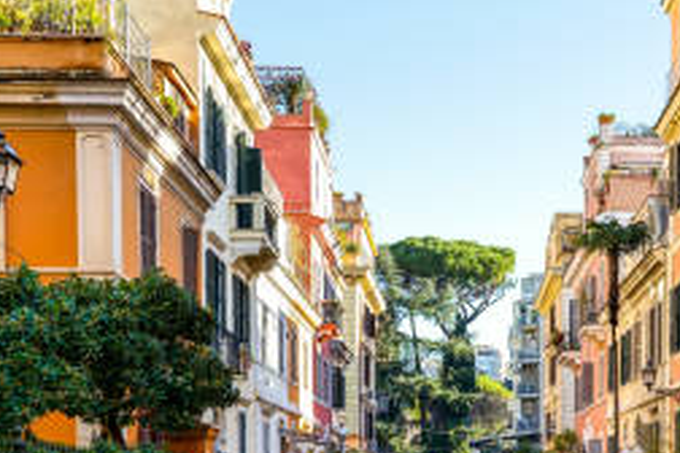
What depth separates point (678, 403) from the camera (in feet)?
85.3

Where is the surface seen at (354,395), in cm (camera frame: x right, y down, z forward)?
(72, 790, 5379)

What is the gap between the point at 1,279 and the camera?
50.3 ft

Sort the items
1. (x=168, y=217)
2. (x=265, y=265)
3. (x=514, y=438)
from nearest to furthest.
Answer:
1. (x=168, y=217)
2. (x=265, y=265)
3. (x=514, y=438)

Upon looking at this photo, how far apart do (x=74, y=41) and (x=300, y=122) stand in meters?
22.6

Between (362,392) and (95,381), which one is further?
(362,392)

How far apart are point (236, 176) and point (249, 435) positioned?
636 centimetres

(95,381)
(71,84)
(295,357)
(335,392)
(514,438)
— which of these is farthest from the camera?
(514,438)

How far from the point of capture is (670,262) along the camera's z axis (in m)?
27.7

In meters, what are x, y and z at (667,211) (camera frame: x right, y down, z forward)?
(8.34, -0.39, 28.73)

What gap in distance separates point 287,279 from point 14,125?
1573 cm

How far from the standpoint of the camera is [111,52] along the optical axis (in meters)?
19.0

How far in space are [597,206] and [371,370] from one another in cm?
2040

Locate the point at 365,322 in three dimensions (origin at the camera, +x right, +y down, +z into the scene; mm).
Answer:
(1333, 4858, 58292)

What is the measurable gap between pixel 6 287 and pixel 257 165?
1371cm

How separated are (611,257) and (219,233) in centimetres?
1043

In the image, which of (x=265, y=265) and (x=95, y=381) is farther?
(x=265, y=265)

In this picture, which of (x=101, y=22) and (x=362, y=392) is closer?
(x=101, y=22)

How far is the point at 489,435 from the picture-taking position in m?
71.4

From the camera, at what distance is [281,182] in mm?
40883

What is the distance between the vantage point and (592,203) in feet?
148

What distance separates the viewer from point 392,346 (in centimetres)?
7003

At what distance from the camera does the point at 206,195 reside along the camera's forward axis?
2411cm
